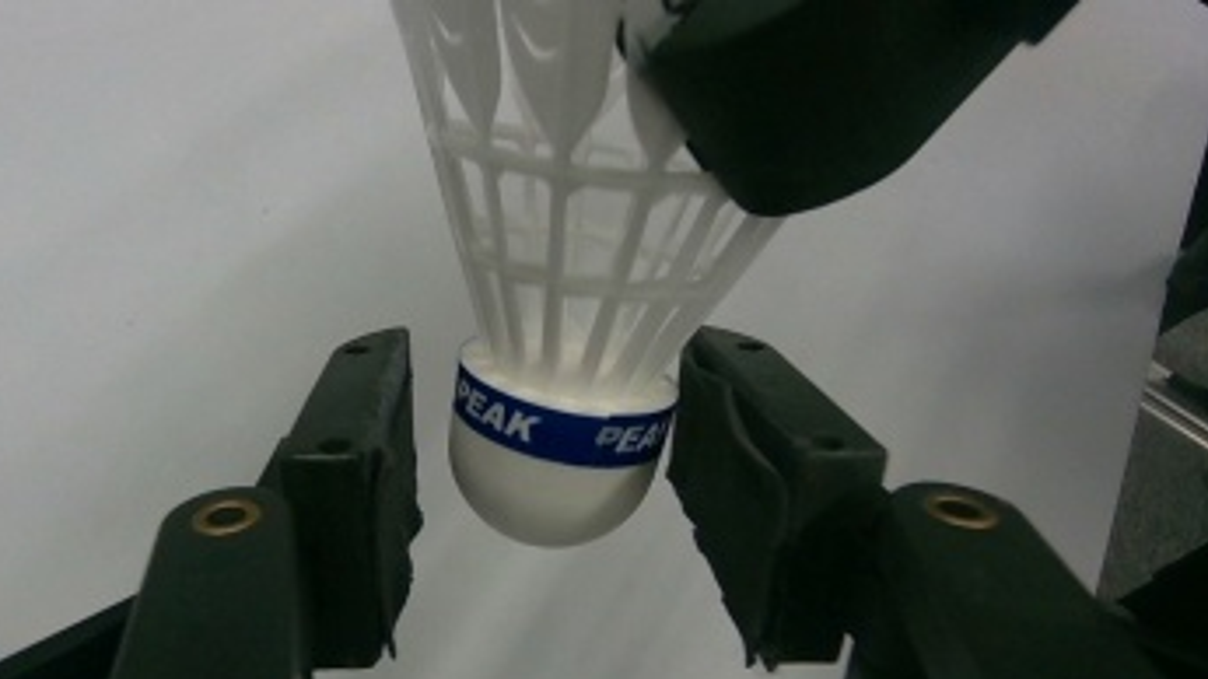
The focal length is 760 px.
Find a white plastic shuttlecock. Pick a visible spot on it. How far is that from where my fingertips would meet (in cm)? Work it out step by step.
Where the fingertips would meet: pixel (527, 387), depth: about 10.8 cm
White plastic shuttlecock: pixel (611, 243), depth: about 6.9 cm
Forward = object depth - fingertip depth = 6.9 - 10.8 = -3.9 cm
Right of the fingertips: about 0.6 cm
Down from the fingertips: about -1.1 cm
Straight-line distance = sqrt(forward^2 + right^2 + down^2) = sqrt((-3.9)^2 + 0.6^2 + (-1.1)^2) = 4.1 cm
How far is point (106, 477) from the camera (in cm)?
16.4
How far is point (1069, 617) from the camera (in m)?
0.062
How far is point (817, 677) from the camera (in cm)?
16.9
